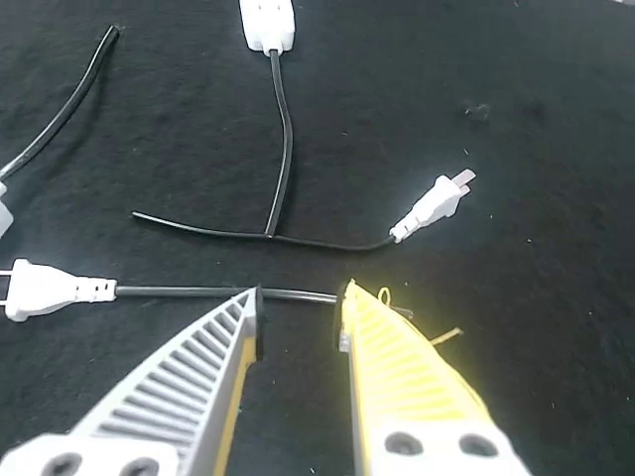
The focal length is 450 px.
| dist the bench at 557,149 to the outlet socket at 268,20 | 19.7 centimeters. |
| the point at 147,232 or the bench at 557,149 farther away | The bench at 557,149. |
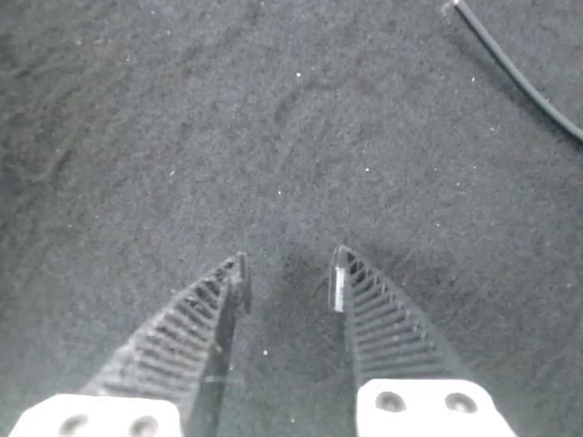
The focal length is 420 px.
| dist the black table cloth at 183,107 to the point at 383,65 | 7.0 centimeters. |
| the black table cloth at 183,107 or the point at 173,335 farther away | The black table cloth at 183,107. |
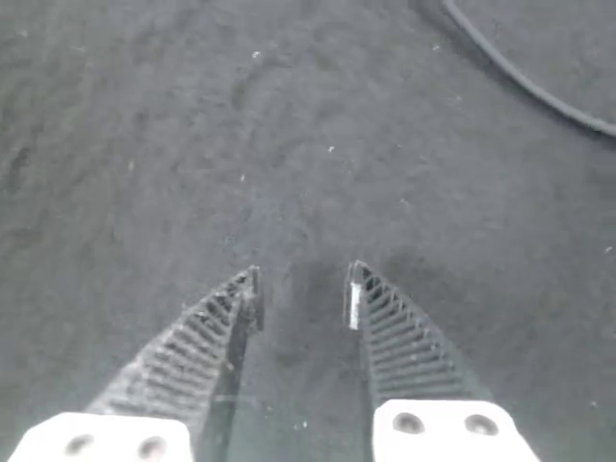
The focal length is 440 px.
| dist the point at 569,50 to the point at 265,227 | 11.6 centimeters. |
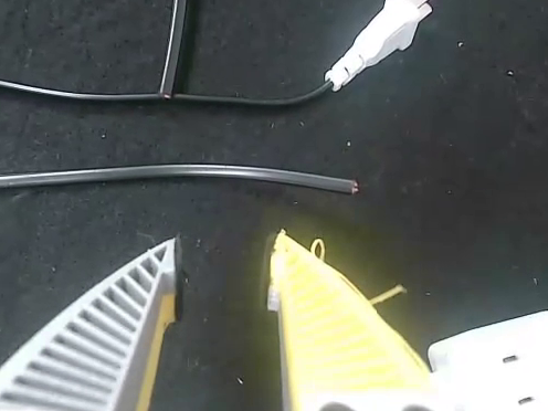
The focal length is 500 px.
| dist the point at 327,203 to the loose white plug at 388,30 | 7.0 centimeters. |
